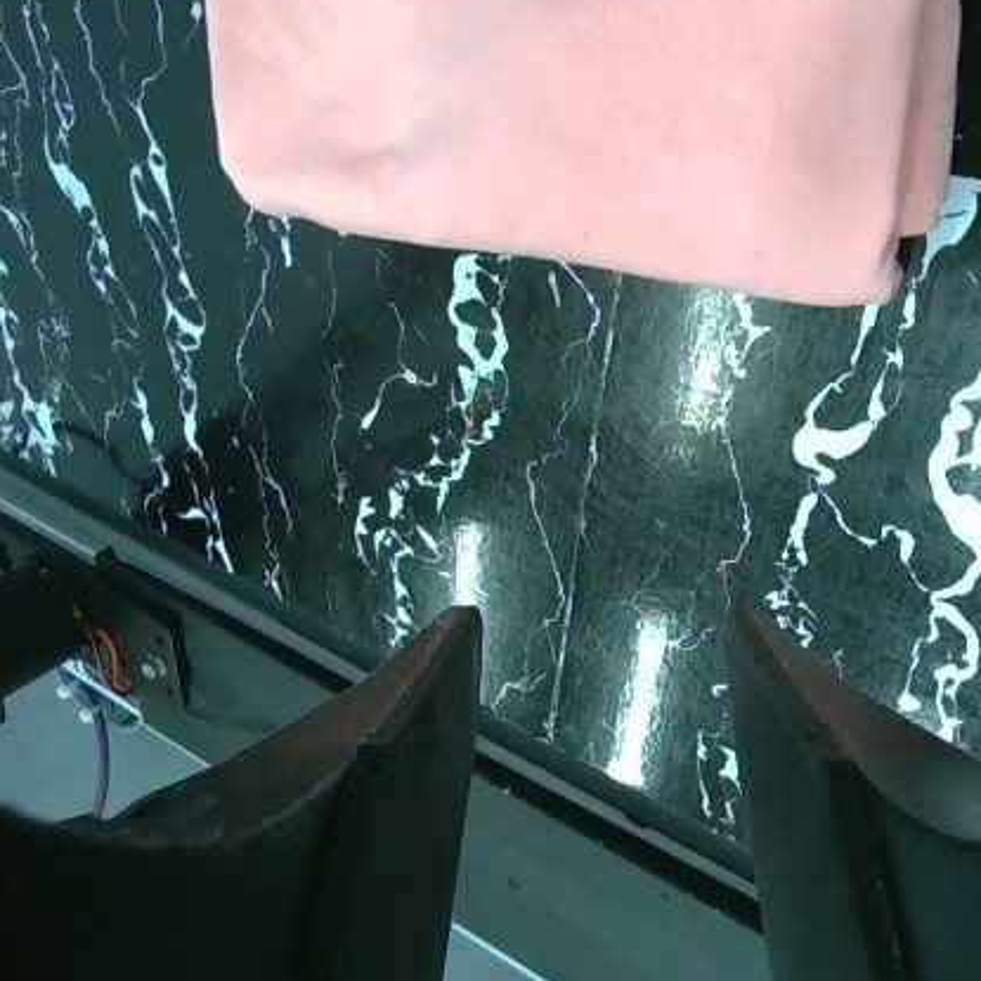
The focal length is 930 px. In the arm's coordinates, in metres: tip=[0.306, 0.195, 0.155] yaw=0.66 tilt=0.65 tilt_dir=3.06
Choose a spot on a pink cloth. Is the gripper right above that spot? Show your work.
Pink cloth: pixel (679, 105)
Where the gripper would land: (859, 377)
Gap right in the image: about -0.045 m
Gap up in the image: about 0.073 m
Image right, in the arm's axes = (cos(yaw), sin(yaw)) = (cos(0.66), sin(0.66)) = (0.790, 0.613)
Image up, in the arm's axes = (-sin(yaw), cos(yaw)) = (-0.613, 0.790)
Move = gap right * image right + gap up * image up = -0.045 * (0.790, 0.613) + 0.073 * (-0.613, 0.790) = (-0.080, 0.030) m
Target = tip + move = (0.306, 0.195) + (-0.080, 0.030) = (0.226, 0.225) m
Length of the move = sqrt((-0.080)^2 + 0.030^2) = 0.085 m
Lined up (within 0.02 m)? 0.085 >= 0.02, so no
